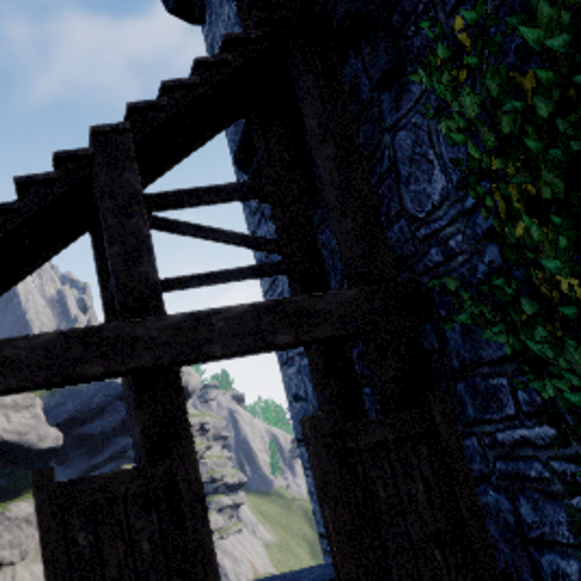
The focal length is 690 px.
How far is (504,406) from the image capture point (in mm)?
5284

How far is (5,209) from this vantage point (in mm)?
5122

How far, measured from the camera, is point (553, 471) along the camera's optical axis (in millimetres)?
4860

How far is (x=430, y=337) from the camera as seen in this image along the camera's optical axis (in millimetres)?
6190

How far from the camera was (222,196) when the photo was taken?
735 centimetres

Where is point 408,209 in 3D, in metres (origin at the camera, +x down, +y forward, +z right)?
(-0.71, 6.13, 0.95)

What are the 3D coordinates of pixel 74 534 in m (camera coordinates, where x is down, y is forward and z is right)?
(1.56, 4.32, -1.40)

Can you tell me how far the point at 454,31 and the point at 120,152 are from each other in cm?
268

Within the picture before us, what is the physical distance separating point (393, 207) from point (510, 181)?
210 cm

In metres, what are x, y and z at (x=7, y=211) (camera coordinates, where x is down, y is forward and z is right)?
(-0.63, 5.16, -2.24)

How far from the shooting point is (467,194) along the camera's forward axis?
5.20 metres

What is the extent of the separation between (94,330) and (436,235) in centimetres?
278

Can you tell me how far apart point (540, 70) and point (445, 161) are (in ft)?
5.04

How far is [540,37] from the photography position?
3.90m

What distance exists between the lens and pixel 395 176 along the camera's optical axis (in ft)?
20.5

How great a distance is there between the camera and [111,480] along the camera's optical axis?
444cm

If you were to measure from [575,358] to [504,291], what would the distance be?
0.77 m
